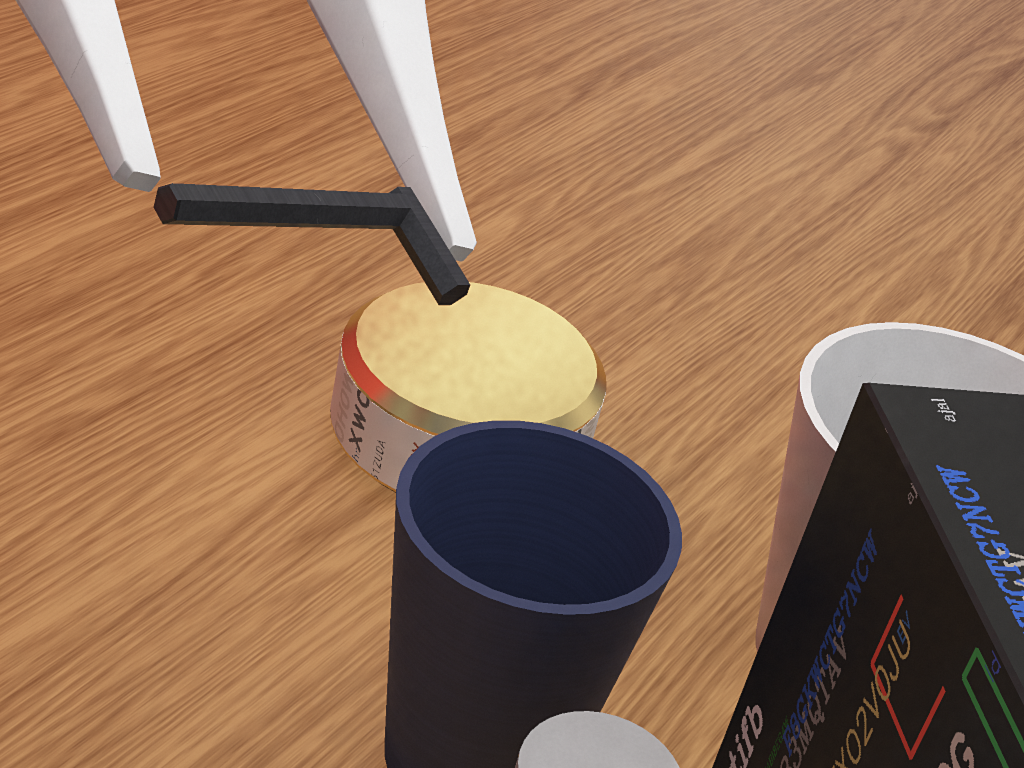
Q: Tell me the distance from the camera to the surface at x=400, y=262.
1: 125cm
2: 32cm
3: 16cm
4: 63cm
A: 4
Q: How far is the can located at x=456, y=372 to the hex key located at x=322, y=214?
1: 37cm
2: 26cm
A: 2
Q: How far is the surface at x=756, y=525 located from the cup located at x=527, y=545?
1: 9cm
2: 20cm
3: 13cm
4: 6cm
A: 3
